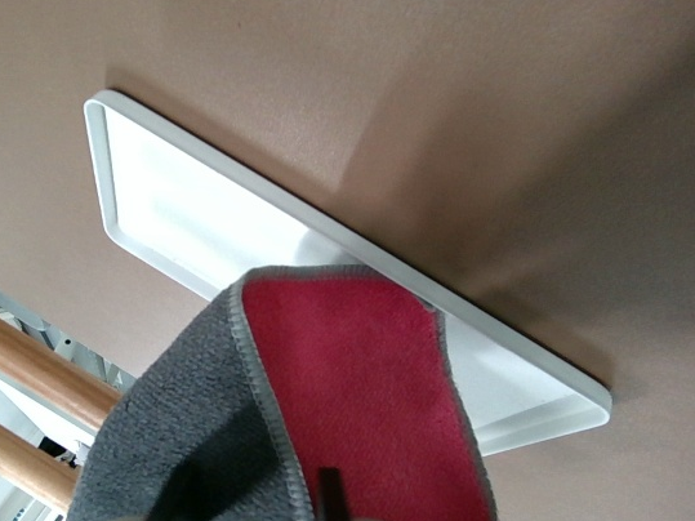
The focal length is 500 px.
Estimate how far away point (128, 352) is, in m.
0.472
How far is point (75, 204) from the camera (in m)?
0.289
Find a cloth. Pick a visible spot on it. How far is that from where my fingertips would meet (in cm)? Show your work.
Where the fingertips would meet: pixel (255, 495), depth: about 16.4 cm
Cloth: pixel (310, 368), depth: about 16.1 cm
Ahead = object depth - fingertip depth = 16.1 - 16.4 = -0.3 cm
Right of the fingertips: about 1.8 cm
Down from the fingertips: about -4.2 cm
Straight-line distance = sqrt(ahead^2 + right^2 + down^2) = sqrt((-0.3)^2 + 1.8^2 + (-4.2)^2) = 4.6 cm
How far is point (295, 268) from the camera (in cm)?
18.7
